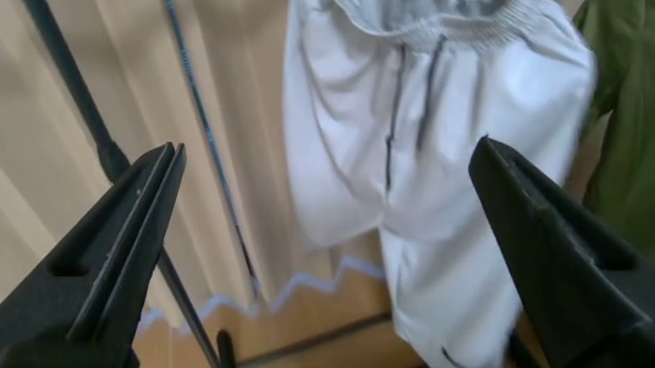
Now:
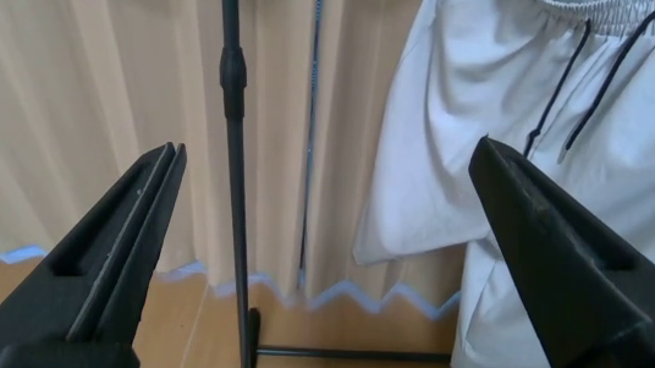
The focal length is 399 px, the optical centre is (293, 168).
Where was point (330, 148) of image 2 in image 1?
[240, 173]
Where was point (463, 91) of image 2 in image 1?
[338, 100]
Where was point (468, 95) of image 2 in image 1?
[343, 104]
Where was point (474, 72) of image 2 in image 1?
[342, 85]
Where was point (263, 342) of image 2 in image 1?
[239, 359]
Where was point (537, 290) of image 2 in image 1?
on the gripper
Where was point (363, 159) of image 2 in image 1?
[274, 170]
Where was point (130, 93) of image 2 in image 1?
[19, 185]
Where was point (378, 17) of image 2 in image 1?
[243, 44]
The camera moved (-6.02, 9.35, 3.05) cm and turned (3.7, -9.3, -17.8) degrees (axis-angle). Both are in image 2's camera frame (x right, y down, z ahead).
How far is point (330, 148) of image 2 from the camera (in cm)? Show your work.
Match in image 1: (240, 173)
Lens distortion: small
Without the rotation = (240, 173) rotated by (-3.7, 9.3, 17.8) degrees = (301, 192)
Shift in y = 192 - 148 = 44 px
Pixels from centre = 192 - 168 = 24 px
Depth = (focal length * move down - pixels from centre * move ahead) / shift = (399 * 9.35 - 24 * 3.05) / 44 = (3730.65 - 73.2) / 44 = 3657.45 / 44 = 83.1 cm
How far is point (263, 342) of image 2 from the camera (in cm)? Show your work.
Match in image 1: (239, 359)
Lens distortion: small
Without the rotation = (239, 359) rotated by (-3.7, 9.3, 17.8) degrees = (242, 371)
Shift in y = 371 - 342 = 29 px
Pixels from centre = 371 - 168 = 203 px
Depth = (focal length * move down - pixels from centre * move ahead) / shift = (399 * 9.35 - 203 * 3.05) / 29 = (3730.65 - 619.15) / 29 = 3111.5 / 29 = 107.3 cm
